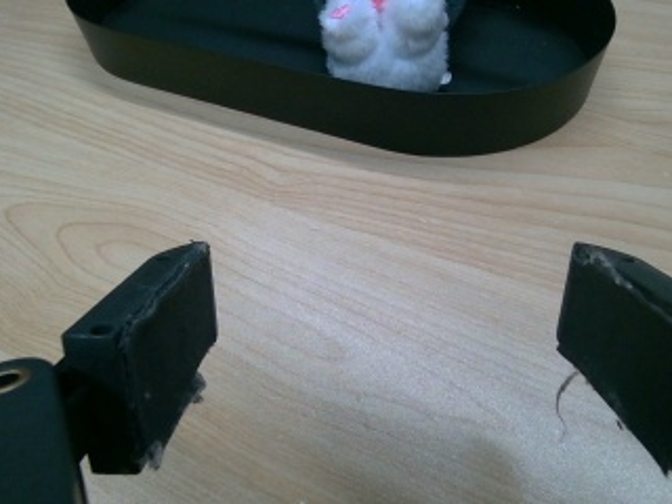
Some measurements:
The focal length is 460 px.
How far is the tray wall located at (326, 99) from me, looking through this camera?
19 cm.
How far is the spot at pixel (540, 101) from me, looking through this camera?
18 cm.
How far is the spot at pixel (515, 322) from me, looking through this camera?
14 cm.
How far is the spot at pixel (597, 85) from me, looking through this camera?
22 cm.
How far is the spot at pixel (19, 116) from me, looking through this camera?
24 cm.
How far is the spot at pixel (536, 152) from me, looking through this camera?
19 cm.
